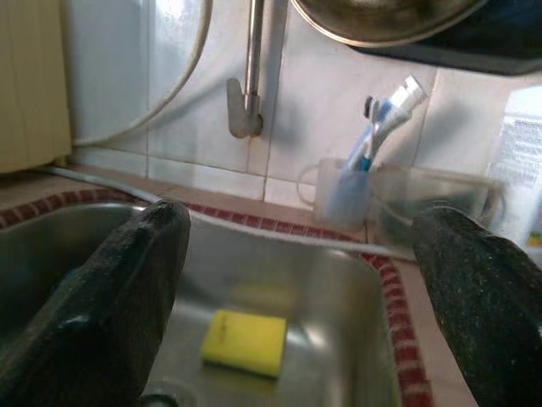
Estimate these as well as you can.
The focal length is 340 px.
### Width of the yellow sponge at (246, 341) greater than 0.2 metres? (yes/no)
No.

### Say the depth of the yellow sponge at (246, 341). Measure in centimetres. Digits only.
41.2

